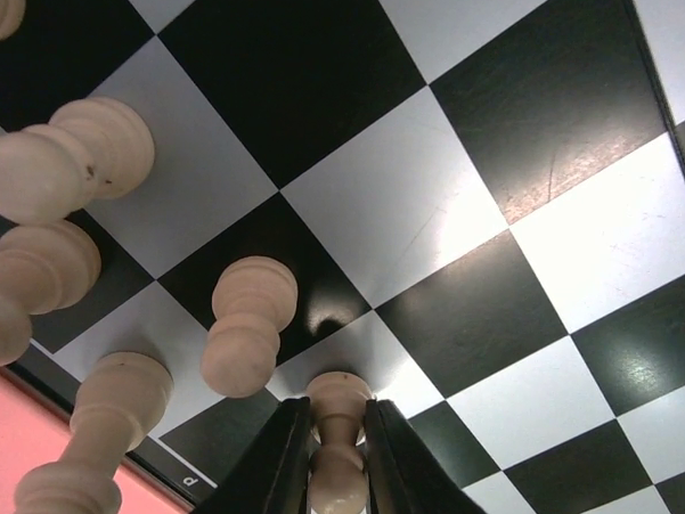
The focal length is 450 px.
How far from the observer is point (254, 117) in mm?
77

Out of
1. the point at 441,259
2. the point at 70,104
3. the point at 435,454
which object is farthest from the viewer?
the point at 435,454

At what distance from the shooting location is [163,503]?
0.120 meters

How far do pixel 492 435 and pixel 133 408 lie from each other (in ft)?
0.278

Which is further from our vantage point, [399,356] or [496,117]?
[399,356]

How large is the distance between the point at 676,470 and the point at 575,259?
0.078 meters

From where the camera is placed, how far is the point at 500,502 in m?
0.124

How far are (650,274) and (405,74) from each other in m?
0.066

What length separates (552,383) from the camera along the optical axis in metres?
0.105

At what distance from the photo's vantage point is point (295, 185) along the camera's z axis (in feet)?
0.269

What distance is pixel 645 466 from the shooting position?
12.0 centimetres

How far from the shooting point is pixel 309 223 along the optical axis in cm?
8.5

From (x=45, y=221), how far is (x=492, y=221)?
0.074 metres

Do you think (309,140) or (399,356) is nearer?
(309,140)

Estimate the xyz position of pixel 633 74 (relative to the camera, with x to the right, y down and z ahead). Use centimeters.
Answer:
(4.9, -3.1, 7.6)

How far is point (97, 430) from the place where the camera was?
0.262 feet

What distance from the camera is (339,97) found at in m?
0.076

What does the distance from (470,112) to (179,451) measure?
0.337ft

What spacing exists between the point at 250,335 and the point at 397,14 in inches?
2.18

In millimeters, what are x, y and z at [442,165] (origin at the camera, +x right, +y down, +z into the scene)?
(18, -17, 82)

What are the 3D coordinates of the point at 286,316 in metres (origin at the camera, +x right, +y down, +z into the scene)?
(-0.010, 0.011, 0.083)

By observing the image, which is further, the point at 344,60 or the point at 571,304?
the point at 571,304

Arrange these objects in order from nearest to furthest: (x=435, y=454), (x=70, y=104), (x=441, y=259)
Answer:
1. (x=70, y=104)
2. (x=441, y=259)
3. (x=435, y=454)
